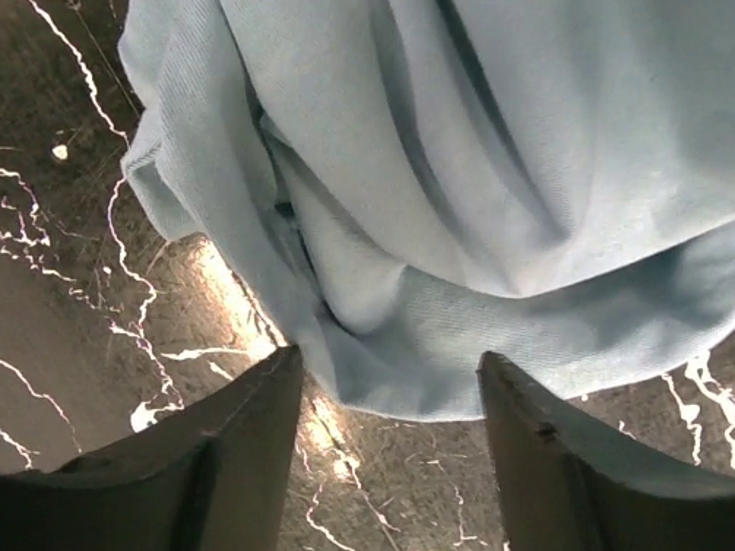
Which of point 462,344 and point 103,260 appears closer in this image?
point 462,344

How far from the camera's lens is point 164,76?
116mm

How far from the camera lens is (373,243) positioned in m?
0.15

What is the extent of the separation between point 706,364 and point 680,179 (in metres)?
0.11

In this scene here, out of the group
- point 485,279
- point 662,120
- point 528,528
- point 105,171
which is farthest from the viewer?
point 105,171

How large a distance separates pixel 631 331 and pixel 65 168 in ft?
0.60

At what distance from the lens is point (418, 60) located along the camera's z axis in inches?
4.80

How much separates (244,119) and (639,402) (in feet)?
0.57

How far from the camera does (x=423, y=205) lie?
0.14 m

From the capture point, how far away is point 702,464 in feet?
0.71

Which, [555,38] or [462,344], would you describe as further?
[462,344]

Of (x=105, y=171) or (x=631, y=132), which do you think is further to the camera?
(x=105, y=171)

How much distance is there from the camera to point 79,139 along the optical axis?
7.26 inches

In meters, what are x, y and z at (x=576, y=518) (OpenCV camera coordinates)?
(0.027, 0.031, 0.071)

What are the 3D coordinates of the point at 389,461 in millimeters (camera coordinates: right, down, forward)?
(9, 71, 215)

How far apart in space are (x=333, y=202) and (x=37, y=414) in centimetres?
14.7

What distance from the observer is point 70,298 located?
0.20m

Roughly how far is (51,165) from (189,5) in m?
0.10

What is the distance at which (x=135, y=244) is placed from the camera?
0.19m

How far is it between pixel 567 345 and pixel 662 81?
7.7cm

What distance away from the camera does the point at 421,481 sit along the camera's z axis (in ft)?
0.72

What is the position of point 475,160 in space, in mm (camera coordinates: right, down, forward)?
(25, -26, 128)

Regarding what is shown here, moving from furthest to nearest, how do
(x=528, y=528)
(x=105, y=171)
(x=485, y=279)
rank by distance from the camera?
(x=105, y=171) > (x=485, y=279) > (x=528, y=528)
